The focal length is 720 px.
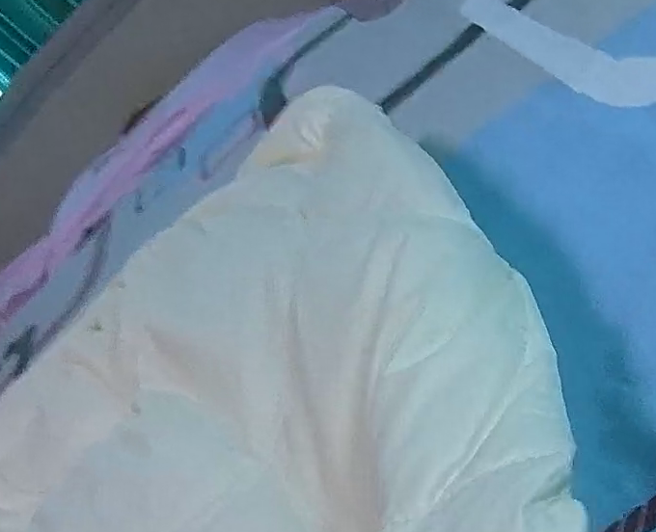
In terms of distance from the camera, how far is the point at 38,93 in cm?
188.3

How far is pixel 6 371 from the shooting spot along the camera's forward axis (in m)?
0.680

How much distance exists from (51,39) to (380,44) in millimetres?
1630

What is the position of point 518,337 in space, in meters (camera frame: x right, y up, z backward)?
(0.040, -0.015, -0.147)

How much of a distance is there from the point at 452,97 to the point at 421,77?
54 mm

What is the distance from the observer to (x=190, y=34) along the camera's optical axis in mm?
1888

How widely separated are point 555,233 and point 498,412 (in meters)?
0.129

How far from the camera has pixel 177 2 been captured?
6.081 ft

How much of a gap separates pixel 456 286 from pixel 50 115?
6.460 ft

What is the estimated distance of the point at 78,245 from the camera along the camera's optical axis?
0.870 m

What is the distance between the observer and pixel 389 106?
1.386 feet

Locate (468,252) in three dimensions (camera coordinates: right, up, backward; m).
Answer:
(0.033, 0.004, -0.168)

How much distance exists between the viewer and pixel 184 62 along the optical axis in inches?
75.25

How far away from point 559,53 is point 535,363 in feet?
0.783

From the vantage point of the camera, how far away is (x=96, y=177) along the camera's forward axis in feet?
3.250

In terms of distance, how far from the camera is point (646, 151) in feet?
0.794

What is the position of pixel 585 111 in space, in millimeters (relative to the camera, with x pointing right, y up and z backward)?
(105, 68, -285)
